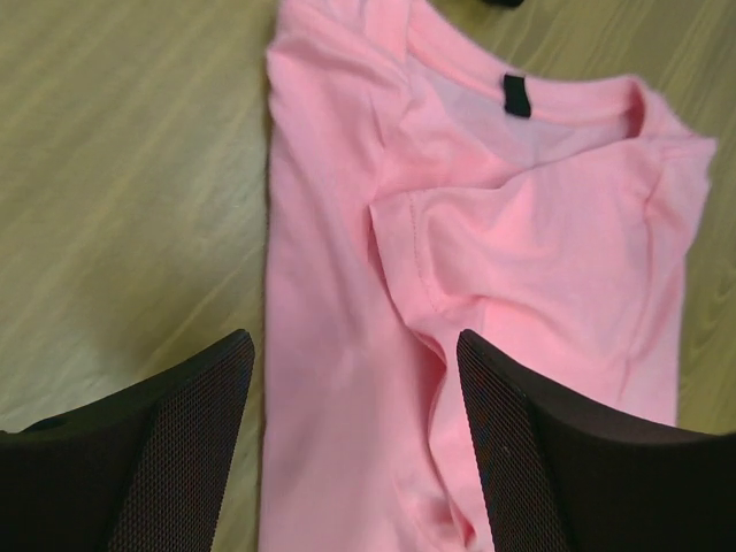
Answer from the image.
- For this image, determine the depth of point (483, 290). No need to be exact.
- 216mm.
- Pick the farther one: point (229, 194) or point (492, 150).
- Point (492, 150).
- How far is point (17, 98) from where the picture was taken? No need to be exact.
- 148mm.
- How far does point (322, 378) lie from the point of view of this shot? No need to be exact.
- 188mm.
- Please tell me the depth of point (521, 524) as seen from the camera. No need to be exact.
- 87mm.
